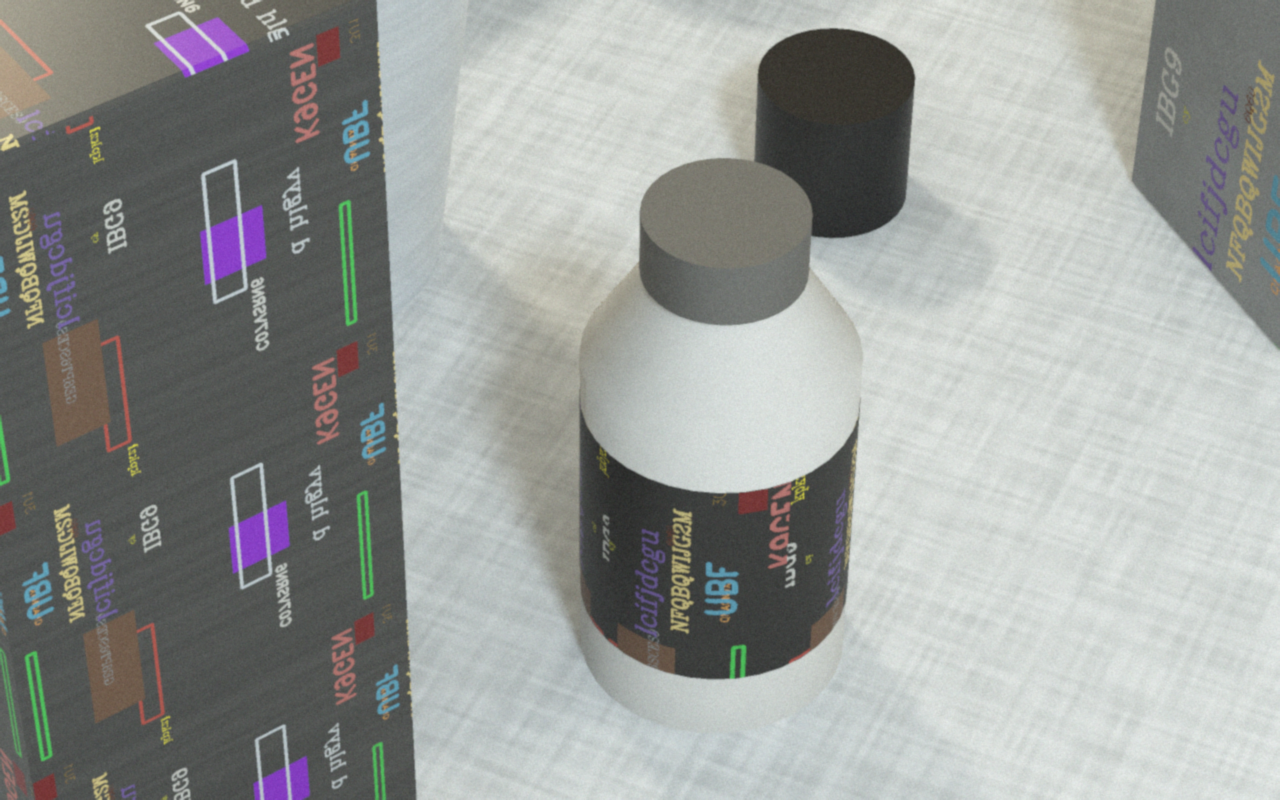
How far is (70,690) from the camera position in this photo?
0.575m

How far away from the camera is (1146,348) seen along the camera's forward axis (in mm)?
755

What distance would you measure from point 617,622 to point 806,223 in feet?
0.301

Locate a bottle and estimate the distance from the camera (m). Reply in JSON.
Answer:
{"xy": [717, 458], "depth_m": 0.625}

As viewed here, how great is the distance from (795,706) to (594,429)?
0.245 feet

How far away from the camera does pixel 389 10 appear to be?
694mm

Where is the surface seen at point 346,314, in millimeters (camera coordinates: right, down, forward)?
(-46, -14, 564)

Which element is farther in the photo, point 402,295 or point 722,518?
point 402,295

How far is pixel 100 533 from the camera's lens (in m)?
0.558

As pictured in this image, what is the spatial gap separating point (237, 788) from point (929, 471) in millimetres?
177

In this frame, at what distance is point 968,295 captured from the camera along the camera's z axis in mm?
767

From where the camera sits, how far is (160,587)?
57.4cm

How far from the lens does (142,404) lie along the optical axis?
54.8 cm

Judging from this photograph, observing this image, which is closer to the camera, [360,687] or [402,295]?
[360,687]

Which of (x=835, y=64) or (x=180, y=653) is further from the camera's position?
(x=835, y=64)

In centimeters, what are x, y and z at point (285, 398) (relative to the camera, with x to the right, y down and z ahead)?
(-5.6, 0.0, 56.7)

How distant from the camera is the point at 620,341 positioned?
0.630 meters

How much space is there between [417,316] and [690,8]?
0.125m
